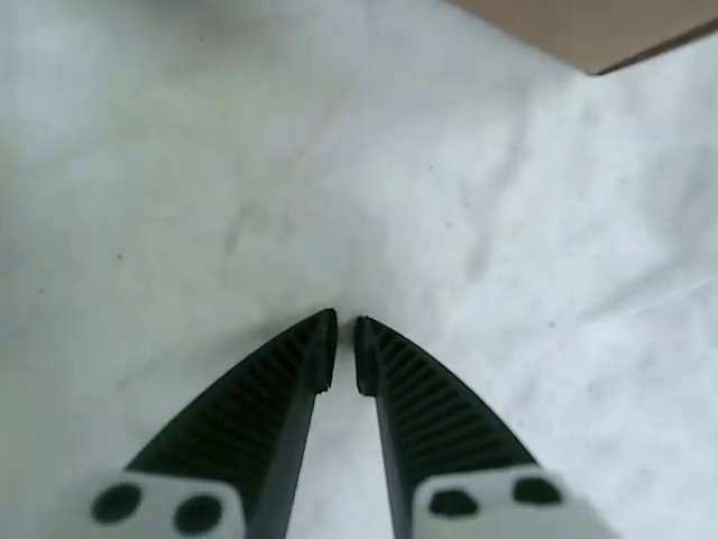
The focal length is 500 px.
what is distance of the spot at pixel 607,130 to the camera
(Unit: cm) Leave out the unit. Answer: 11.6
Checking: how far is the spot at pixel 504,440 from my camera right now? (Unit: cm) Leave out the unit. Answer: 9.0
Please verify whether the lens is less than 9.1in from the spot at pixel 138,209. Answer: yes
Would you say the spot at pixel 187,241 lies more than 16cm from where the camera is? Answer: no
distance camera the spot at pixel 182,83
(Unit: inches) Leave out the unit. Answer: 4.6
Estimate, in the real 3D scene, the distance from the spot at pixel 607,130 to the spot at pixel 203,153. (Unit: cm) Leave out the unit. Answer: 9.4
